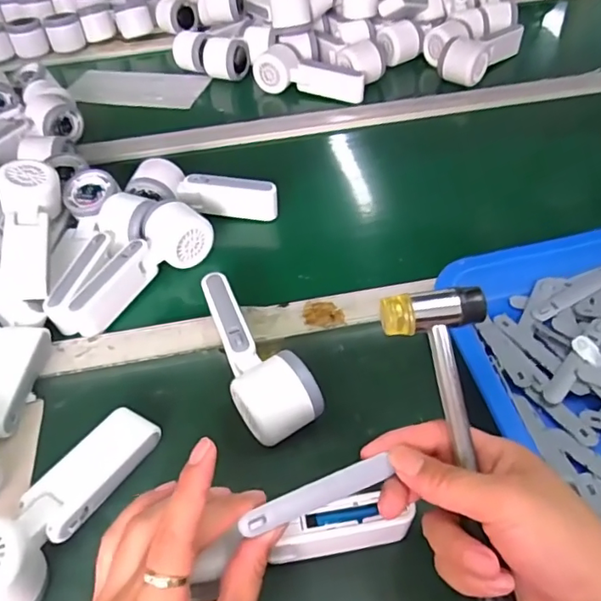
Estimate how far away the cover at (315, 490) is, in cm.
30.2
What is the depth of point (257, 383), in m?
0.42
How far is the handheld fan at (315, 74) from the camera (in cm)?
79.3
